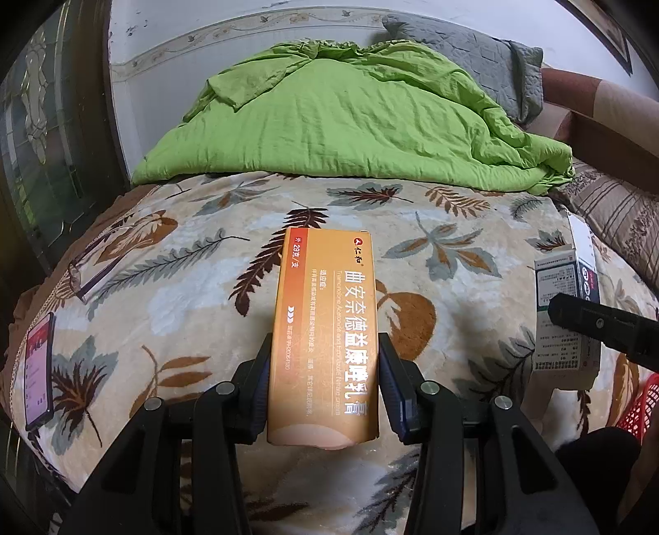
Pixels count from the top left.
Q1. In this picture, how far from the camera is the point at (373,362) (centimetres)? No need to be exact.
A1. 10 centimetres.

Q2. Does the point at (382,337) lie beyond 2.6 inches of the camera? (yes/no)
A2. Yes.

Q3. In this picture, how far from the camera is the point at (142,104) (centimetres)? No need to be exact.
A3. The depth is 68 centimetres.

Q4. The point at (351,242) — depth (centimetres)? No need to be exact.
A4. 13 centimetres or so.

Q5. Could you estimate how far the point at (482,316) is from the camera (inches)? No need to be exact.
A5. 8 inches.

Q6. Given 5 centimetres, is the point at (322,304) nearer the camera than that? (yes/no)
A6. No.

